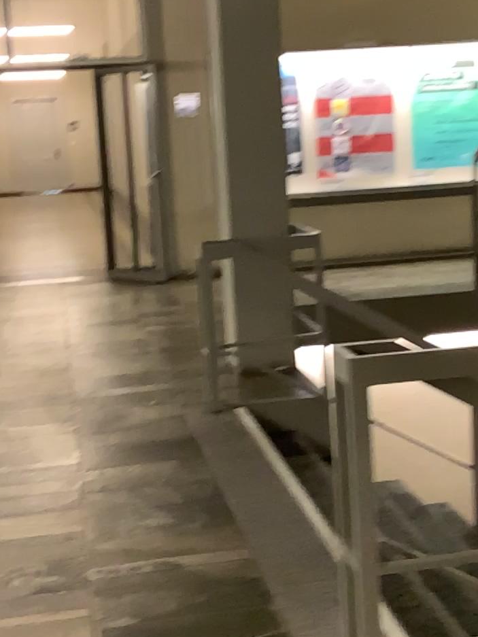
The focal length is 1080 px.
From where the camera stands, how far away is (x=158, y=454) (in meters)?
5.04

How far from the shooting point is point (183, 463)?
16.0 ft

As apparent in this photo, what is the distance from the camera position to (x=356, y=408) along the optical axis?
293cm

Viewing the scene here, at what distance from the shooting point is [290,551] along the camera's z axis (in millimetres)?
3879

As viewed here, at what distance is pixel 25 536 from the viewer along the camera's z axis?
416 centimetres
